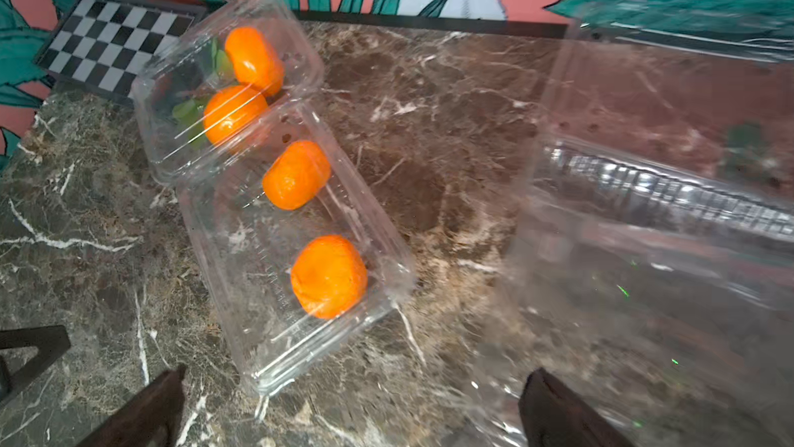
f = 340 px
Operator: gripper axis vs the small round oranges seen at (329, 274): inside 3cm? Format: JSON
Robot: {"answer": false}
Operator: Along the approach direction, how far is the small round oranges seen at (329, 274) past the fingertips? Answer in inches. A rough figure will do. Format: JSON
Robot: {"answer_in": 5}
